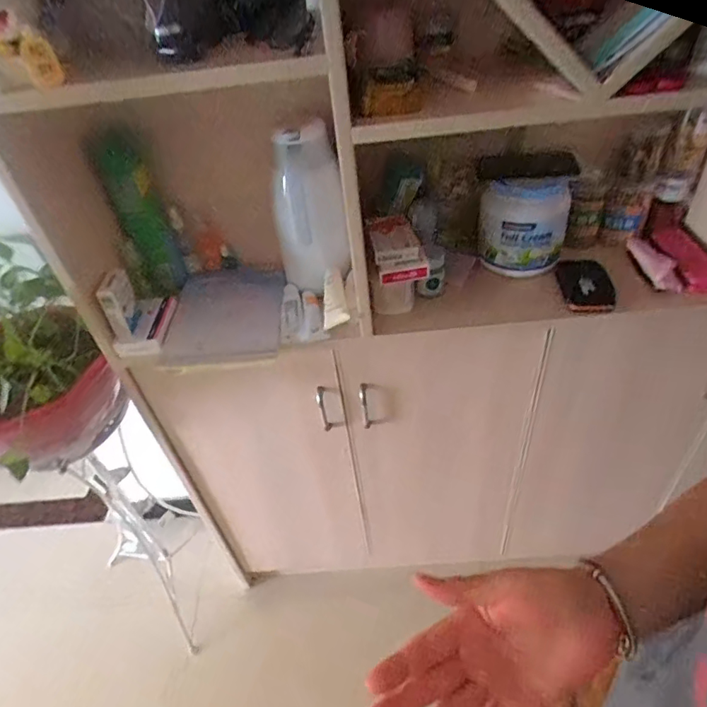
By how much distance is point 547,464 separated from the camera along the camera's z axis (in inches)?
45.33

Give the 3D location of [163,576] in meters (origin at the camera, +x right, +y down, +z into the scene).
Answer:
(-0.504, 0.593, 1.345)

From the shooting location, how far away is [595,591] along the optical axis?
32.9 cm

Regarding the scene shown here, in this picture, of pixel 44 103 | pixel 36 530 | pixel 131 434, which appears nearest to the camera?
pixel 44 103

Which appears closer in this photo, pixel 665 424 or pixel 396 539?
pixel 665 424

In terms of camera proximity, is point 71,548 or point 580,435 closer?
point 580,435

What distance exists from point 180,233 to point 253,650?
3.785 feet

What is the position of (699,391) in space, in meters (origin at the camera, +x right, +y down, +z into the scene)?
(0.646, 0.071, 0.945)

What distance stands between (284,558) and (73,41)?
116.0cm

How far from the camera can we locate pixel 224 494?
1.12 m

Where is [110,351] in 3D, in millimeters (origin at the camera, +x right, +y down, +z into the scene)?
(-383, -3, 799)

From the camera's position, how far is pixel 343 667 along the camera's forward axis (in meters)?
1.42

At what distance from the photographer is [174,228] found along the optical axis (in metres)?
0.90

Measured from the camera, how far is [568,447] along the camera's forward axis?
1109mm

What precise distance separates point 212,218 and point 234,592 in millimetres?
1054

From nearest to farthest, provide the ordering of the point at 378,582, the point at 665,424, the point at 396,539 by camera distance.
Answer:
1. the point at 665,424
2. the point at 396,539
3. the point at 378,582

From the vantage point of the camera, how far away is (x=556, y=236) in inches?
31.84

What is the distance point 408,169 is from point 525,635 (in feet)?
2.06

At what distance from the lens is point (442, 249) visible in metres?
0.83

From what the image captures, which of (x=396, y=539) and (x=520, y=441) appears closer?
(x=520, y=441)

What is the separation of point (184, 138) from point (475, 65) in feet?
1.47

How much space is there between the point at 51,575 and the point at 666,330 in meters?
1.80

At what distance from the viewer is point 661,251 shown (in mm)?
815
